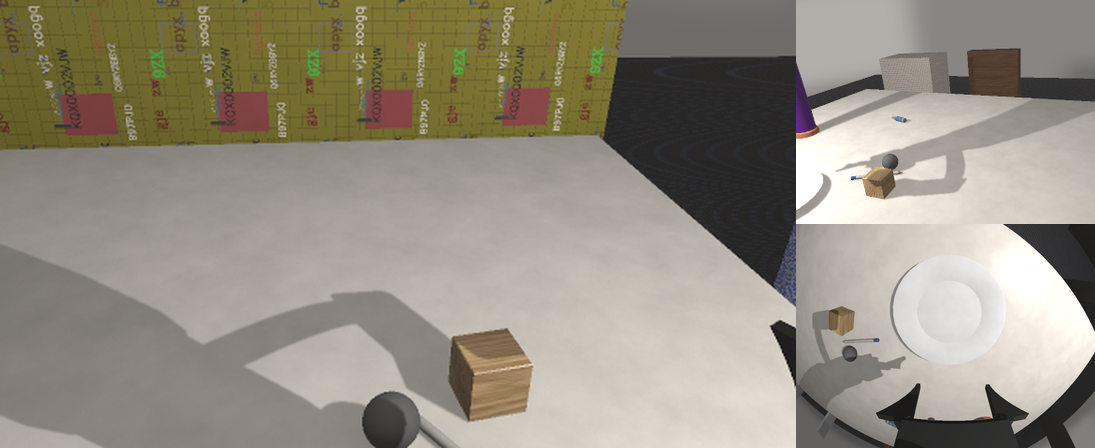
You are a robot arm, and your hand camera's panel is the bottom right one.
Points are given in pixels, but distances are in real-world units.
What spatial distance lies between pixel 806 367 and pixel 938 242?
2.468 ft

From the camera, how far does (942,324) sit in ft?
0.883

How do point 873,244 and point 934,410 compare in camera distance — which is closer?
point 873,244

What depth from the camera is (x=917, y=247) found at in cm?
21.4

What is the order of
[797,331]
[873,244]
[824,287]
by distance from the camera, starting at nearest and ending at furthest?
[873,244], [824,287], [797,331]

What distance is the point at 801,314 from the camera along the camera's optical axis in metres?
0.271

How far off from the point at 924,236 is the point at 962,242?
0.241 ft

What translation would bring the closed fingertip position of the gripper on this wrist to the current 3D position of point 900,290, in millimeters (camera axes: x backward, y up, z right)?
(-102, 140, -95)

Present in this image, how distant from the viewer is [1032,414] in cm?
40.8

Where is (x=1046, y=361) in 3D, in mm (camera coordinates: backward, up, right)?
(-302, -73, 289)

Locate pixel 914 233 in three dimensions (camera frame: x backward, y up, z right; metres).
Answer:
(-0.201, 0.200, -0.060)

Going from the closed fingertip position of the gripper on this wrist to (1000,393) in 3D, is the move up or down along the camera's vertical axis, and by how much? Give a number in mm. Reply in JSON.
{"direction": "down", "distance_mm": 119}

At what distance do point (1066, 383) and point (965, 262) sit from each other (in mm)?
550

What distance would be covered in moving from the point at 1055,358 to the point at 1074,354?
0.103 meters

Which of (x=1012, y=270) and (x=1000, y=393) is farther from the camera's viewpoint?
(x=1000, y=393)

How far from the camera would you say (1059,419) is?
1.150 metres

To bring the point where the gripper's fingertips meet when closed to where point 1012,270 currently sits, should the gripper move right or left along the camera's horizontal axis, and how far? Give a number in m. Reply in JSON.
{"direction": "right", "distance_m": 0.127}

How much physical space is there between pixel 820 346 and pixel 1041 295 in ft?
2.178

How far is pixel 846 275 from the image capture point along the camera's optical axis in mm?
232

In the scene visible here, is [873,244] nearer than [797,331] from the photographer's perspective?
Yes

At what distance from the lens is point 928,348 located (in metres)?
0.284

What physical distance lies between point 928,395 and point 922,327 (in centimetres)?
20.7

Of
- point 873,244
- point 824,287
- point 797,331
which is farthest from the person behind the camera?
point 797,331

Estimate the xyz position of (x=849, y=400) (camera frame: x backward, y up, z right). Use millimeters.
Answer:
(-414, -271, -407)

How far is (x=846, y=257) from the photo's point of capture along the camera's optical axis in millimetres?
214

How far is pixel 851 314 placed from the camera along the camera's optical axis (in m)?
0.257

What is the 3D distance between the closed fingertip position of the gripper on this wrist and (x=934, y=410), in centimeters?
32.1
